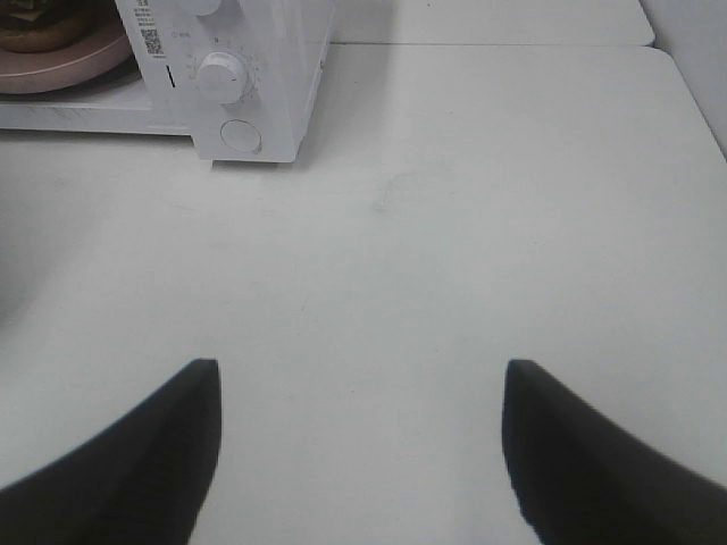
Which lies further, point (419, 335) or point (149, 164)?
point (149, 164)

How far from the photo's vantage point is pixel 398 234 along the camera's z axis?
48.0 centimetres

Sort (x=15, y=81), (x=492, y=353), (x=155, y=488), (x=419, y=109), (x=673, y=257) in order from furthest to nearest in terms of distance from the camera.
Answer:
(x=419, y=109), (x=15, y=81), (x=673, y=257), (x=492, y=353), (x=155, y=488)

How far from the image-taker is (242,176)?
54.1 cm

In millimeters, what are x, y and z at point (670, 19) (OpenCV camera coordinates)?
(354, -267, 660)

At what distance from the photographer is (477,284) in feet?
1.445

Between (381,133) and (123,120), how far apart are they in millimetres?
249

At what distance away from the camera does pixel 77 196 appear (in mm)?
528

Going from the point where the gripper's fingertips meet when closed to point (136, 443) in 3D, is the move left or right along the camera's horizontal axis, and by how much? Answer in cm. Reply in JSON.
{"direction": "left", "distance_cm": 3.3}

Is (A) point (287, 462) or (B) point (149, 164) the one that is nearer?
(A) point (287, 462)

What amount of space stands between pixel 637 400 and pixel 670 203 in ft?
0.667

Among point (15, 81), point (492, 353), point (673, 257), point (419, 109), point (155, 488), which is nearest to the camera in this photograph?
point (155, 488)

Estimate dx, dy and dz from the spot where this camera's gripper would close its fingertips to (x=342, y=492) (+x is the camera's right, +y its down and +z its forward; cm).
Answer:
(-1.3, 11.2, 21.8)

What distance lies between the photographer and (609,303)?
424mm

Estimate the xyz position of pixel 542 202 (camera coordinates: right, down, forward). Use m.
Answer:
(0.157, -0.043, 0.500)

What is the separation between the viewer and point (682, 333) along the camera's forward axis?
0.405 m

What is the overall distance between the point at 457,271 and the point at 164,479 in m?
0.378

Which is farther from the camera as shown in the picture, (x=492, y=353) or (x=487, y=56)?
(x=487, y=56)

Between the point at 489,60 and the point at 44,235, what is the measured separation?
49.9 centimetres

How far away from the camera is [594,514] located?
0.273 feet

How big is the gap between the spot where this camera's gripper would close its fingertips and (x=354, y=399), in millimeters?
267

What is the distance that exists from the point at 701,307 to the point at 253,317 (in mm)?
330

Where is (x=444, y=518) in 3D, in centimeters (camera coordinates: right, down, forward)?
(4.6, 15.3, 32.6)

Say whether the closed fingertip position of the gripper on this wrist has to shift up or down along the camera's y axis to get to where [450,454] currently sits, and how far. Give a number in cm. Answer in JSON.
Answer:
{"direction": "down", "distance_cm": 9.4}

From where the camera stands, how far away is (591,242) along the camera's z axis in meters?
0.466

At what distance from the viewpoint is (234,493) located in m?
0.341

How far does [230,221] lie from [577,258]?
11.56 inches
